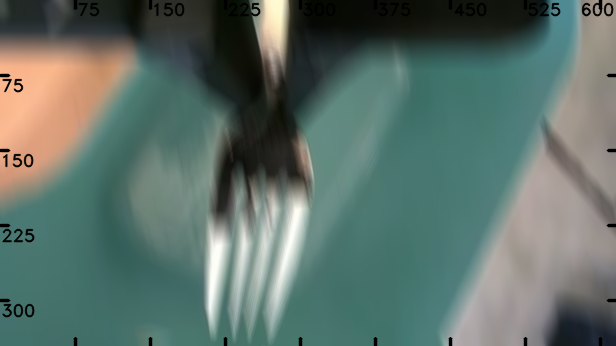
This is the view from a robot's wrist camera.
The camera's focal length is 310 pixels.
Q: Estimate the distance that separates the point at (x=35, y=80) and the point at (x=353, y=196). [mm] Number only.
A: 222
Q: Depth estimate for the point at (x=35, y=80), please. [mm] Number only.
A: 175
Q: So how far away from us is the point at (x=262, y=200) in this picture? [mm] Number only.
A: 96
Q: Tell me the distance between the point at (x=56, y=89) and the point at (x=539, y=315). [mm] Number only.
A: 2584
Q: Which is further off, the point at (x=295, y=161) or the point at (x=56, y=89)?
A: point at (x=56, y=89)
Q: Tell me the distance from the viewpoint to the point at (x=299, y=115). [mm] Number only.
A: 94
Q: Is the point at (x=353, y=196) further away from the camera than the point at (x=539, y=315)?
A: nope
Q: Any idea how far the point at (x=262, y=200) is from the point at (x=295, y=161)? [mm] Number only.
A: 16
